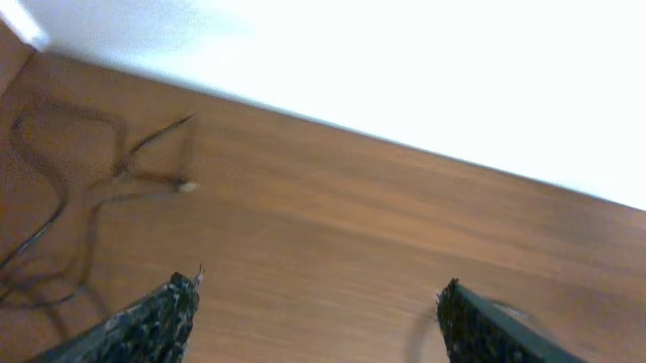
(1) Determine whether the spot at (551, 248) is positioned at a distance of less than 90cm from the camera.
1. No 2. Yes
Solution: 2. Yes
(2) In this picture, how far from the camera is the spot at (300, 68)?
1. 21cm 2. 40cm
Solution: 2. 40cm
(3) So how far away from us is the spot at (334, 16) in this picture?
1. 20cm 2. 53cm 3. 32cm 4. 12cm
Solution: 3. 32cm
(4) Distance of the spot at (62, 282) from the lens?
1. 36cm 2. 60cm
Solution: 1. 36cm
